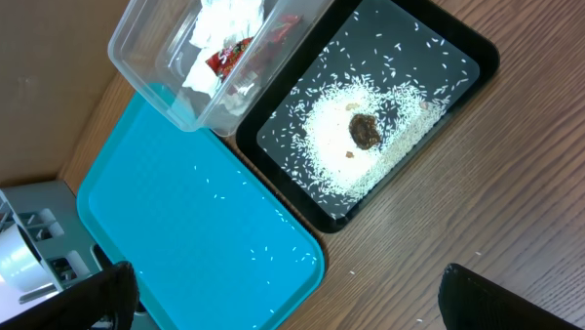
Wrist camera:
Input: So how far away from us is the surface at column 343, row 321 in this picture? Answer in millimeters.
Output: 418 millimeters
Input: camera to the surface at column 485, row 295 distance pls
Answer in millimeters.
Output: 75 millimeters
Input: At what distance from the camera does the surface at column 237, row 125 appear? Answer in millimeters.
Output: 451 millimeters
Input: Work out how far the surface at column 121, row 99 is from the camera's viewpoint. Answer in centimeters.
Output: 54.6 centimeters
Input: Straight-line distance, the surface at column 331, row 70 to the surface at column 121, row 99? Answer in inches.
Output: 14.9 inches
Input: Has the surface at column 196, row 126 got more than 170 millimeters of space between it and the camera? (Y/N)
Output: Y
